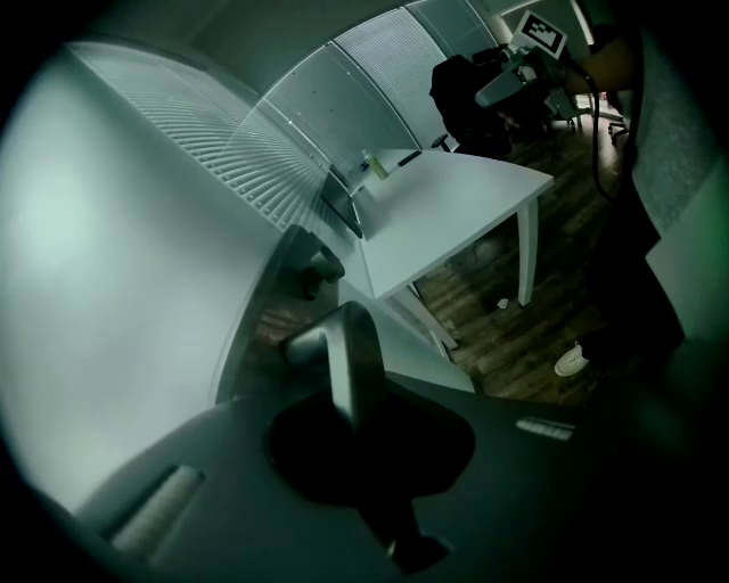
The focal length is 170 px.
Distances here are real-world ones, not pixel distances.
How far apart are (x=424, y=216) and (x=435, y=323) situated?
417 mm

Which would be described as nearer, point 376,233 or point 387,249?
point 387,249

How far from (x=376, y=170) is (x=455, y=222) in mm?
766

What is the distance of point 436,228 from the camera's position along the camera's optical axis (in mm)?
444

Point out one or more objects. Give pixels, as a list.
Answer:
- lever (345,353)

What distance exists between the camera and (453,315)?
39.86 inches

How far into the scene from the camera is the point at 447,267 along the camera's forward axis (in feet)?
4.06

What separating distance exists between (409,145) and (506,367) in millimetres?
2636

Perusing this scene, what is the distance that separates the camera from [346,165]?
2.01 metres

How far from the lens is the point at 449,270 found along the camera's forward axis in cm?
120.7

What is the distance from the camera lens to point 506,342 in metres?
0.73

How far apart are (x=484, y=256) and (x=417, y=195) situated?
79.6 centimetres

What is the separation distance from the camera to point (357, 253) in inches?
23.27

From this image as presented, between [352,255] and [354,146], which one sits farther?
[354,146]

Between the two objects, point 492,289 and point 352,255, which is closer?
point 352,255

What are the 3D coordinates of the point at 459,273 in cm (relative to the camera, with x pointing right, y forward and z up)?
(68.0, 113.2, 9.8)

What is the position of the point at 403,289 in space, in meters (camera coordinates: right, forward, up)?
(0.119, 0.510, -0.007)

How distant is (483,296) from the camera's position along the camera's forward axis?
0.94m
